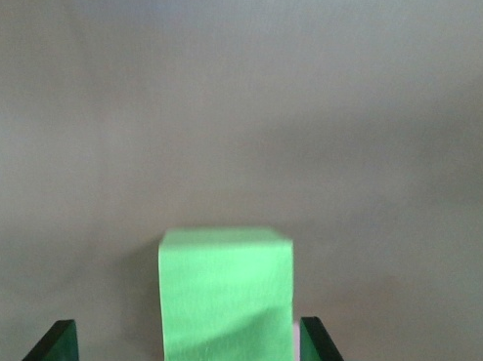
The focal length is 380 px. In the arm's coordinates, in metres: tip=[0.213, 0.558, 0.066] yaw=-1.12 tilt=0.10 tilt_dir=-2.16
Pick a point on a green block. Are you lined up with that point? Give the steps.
Green block: pixel (225, 277)
Spot straight below the gripper: (190, 321)
Gap right in the picture ≈ 0.015 m
Gap up in the picture ≈ 0.018 m
Picture right, in the arm's axes = (cos(yaw), sin(yaw)) = (cos(-1.12), sin(-1.12)) = (0.436, -0.900)
Picture up, in the arm's axes = (-sin(yaw), cos(yaw)) = (0.900, 0.436)
Move = gap right * picture right + gap up * picture up = 0.015 * (0.436, -0.900) + 0.018 * (0.900, 0.436) = (0.023, -0.006) m
New position = tip + move = (0.213, 0.558) + (0.023, -0.006) = (0.236, 0.552) m
Length of the move = sqrt(0.023^2 + (-0.006)^2) = 0.024 m
Lined up (within 0.02 m)? 0.024 >= 0.02, so no
